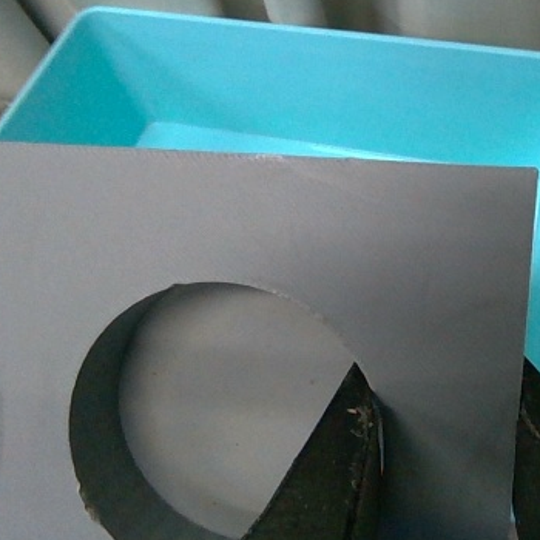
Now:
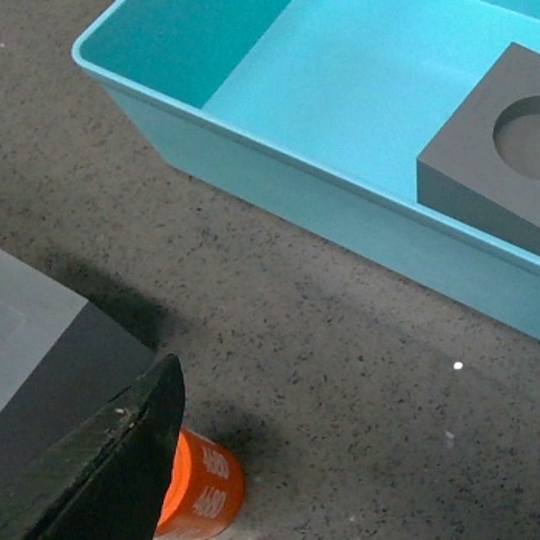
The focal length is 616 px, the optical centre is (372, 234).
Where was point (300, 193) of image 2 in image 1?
hidden
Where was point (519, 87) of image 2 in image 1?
hidden
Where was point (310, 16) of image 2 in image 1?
hidden
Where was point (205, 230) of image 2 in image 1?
hidden
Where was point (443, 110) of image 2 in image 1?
hidden
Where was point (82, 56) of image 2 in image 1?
out of view
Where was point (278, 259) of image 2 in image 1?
hidden
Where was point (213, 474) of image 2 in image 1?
out of view
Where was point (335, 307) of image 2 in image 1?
hidden
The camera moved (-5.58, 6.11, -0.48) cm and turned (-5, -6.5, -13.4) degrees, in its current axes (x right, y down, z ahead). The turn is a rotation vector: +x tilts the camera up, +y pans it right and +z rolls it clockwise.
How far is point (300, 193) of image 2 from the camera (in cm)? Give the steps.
Match in image 1: hidden, so can't triangulate
Estimated depth: about 31.4 cm
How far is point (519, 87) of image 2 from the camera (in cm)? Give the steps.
Match in image 1: hidden, so can't triangulate
Estimated depth: about 30.6 cm
